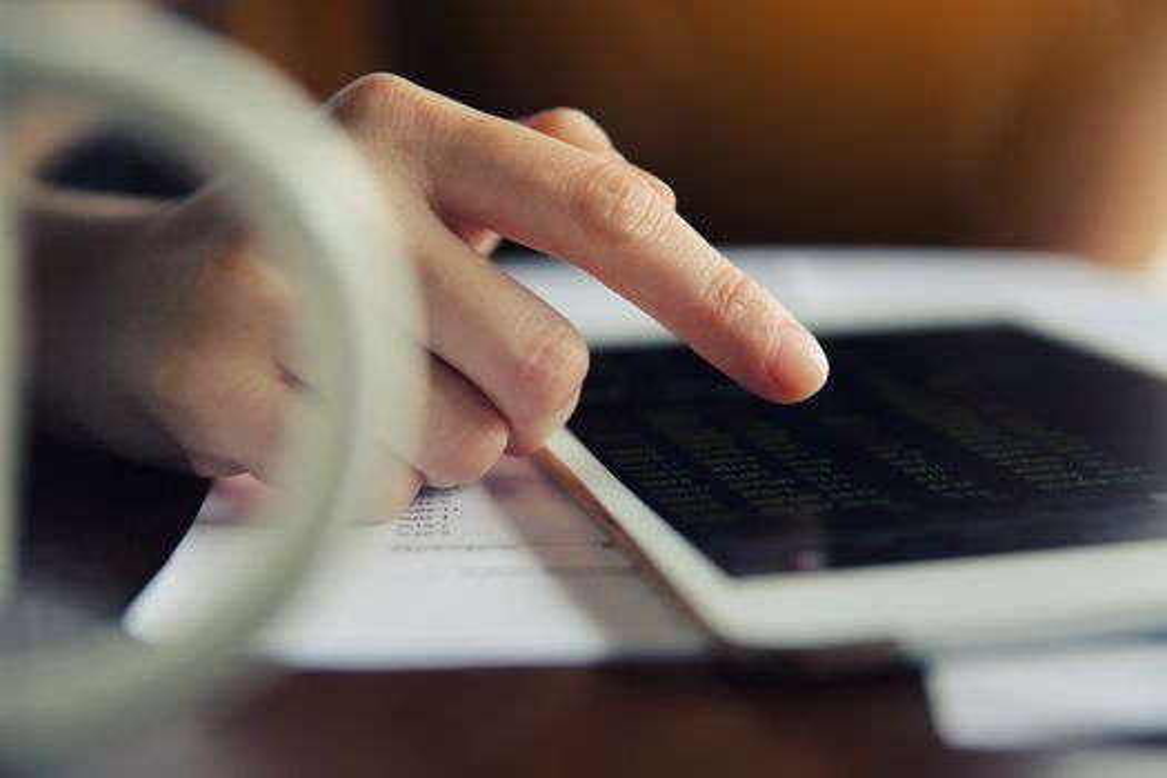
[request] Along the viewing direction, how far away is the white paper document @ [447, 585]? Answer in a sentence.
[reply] Its depth is about 37.4 cm.
